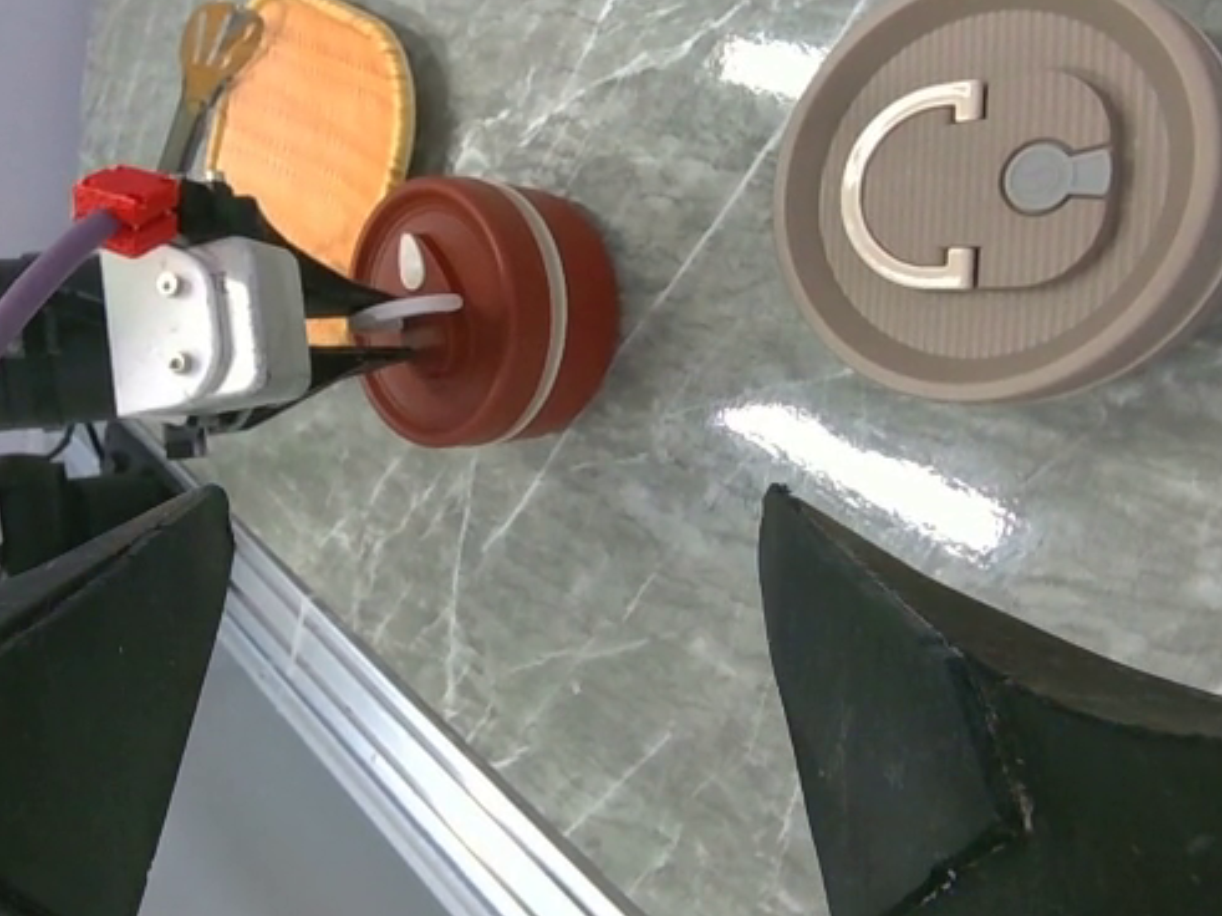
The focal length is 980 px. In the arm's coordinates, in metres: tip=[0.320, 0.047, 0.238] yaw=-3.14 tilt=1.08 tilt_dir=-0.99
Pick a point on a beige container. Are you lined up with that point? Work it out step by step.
Beige container: at (1016, 175)
Going straight down, the gripper lands at: (1033, 429)
Offset right in the image ≈ 0.017 m
Offset up in the image ≈ 0.070 m
Image right, in the arm's axes = (cos(yaw), sin(yaw)) = (cos(-3.14), sin(-3.14)) = (-1.000, -0.002)
Image up, in the arm's axes = (-sin(yaw), cos(yaw)) = (0.002, -1.000)
Move = offset right × image right + offset up × image up = 0.017 × (-1.000, -0.002) + 0.070 × (0.002, -1.000) = (-0.017, -0.070) m
Target = tip + move = (0.320, 0.047) + (-0.017, -0.070) = (0.303, -0.023) m
Distance to move = √((-0.017)² + (-0.070)²) = 0.072 m
Lined up (within 0.02 m)? 0.072 ≥ 0.02, so no
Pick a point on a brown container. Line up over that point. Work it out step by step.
Brown container: at (508, 367)
Going straight down, the gripper lands at: (1033, 429)
Offset right in the image ≈ -0.172 m
Offset up in the image ≈ 0.018 m
Image right, in the arm's axes = (cos(yaw), sin(yaw)) = (cos(-3.14), sin(-3.14)) = (-1.000, -0.002)
Image up, in the arm's axes = (-sin(yaw), cos(yaw)) = (0.002, -1.000)
Move = offset right × image right + offset up × image up = -0.172 × (-1.000, -0.002) + 0.018 × (0.002, -1.000) = (0.172, -0.018) m
Target = tip + move = (0.320, 0.047) + (0.172, -0.018) = (0.492, 0.029) m
Distance to move = √(0.172² + (-0.018)²) = 0.173 m
Lined up before moving (within 0.02 m)? 0.173 ≥ 0.02, so no
